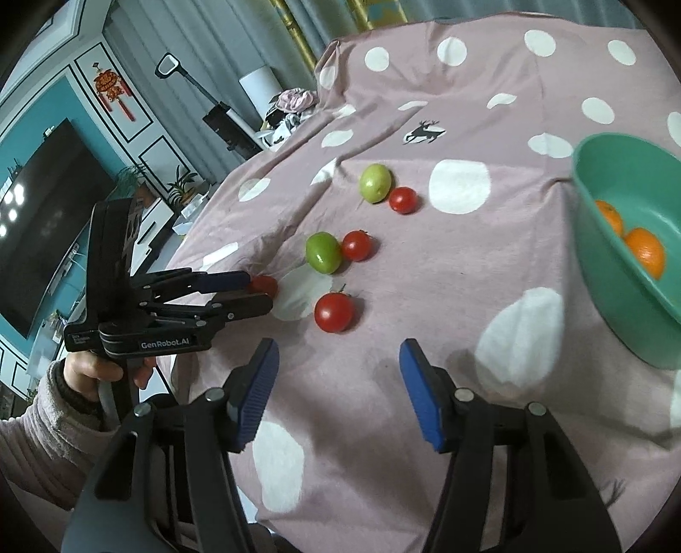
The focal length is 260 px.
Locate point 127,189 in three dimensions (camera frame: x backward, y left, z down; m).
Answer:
(-1.429, 1.676, -0.698)

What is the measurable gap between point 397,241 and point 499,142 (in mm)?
222

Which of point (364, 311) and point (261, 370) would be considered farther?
point (364, 311)

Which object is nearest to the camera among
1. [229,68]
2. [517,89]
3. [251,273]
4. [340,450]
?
[340,450]

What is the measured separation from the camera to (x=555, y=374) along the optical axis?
92 mm

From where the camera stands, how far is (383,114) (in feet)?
1.529

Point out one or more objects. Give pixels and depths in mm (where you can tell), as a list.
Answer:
- TV (38, 213)
- red tomato (335, 312): 190 mm

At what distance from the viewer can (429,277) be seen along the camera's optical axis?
0.201 meters

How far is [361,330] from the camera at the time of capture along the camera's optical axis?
0.645 ft

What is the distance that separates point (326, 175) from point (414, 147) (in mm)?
136

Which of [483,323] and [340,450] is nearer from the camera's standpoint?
[340,450]

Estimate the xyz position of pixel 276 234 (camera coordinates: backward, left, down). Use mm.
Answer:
(-285, 74, -50)

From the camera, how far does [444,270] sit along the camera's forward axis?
0.198 m

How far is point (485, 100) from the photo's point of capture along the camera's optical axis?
363 millimetres

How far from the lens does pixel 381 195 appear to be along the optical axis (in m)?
0.281

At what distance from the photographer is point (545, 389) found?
0.090 meters

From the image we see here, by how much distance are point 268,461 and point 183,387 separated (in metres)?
0.128

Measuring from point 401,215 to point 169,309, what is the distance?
0.758 ft
